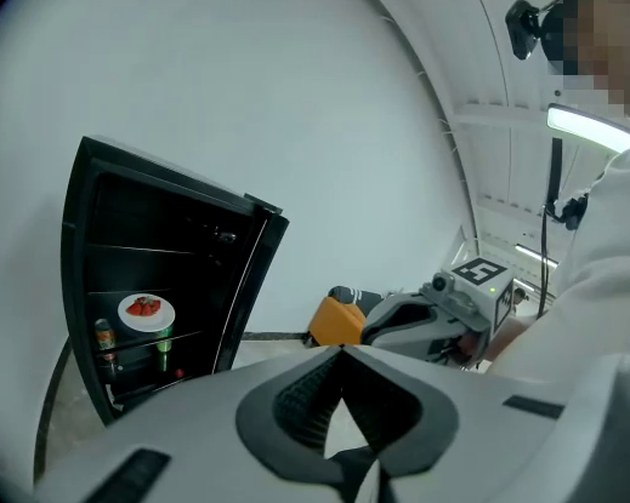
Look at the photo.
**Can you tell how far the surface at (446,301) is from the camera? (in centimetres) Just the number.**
17

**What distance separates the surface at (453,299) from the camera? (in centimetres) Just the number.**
16

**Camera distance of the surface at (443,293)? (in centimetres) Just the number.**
18

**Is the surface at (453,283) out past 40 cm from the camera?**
nope

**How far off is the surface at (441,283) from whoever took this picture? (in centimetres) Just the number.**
19

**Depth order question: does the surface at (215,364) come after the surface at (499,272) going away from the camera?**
yep

